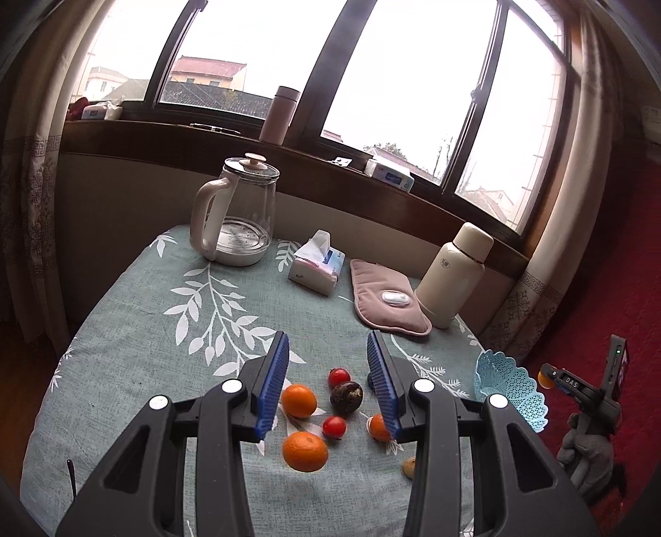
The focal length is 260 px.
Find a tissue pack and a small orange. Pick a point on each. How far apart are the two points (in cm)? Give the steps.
Tissue pack: pixel (315, 269), depth ≈ 48.4 cm
Small orange: pixel (299, 401), depth ≈ 25.2 cm
Offset in the image plane ≈ 14.7 cm
Depth offset = 48.4 - 25.2 = 23.2 cm
Straight-line distance = √(offset in the image plane² + depth offset²) = √(14.7² + 23.2²) = 27.5 cm
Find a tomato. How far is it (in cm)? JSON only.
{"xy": [334, 426], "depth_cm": 24.6}
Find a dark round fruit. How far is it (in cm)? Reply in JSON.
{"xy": [347, 394], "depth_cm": 28.2}
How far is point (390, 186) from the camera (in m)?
0.665
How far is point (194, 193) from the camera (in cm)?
58.7
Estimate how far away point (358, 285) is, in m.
0.543
